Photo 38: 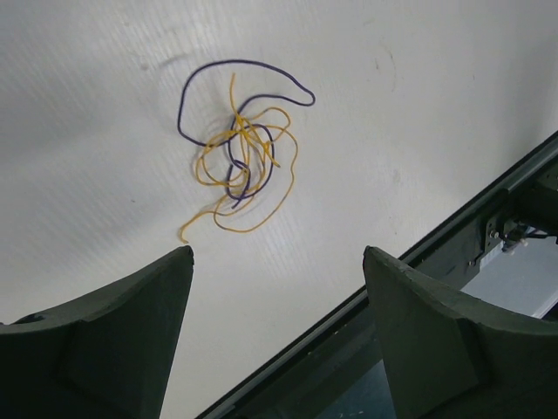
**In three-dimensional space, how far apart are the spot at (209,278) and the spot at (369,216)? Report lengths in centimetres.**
17.6

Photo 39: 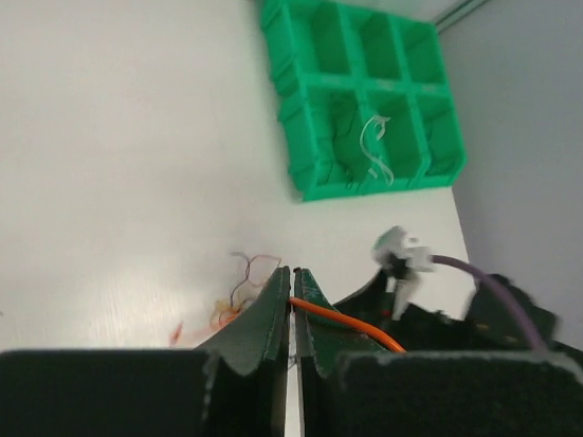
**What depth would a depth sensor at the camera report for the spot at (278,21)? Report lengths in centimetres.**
64.8

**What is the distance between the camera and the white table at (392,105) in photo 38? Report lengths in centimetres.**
30.9

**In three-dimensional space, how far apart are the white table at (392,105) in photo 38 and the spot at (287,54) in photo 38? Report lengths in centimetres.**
12.2

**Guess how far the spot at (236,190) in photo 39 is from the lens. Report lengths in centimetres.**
61.2

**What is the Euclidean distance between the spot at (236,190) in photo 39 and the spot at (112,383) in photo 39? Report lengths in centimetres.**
58.6

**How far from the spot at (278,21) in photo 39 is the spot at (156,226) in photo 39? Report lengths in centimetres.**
36.8

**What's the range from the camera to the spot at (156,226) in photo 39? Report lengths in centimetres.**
54.3

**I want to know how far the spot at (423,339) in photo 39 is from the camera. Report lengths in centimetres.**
37.9

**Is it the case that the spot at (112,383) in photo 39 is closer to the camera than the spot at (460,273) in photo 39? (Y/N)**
Y.

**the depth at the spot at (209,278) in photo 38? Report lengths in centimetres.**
28.0

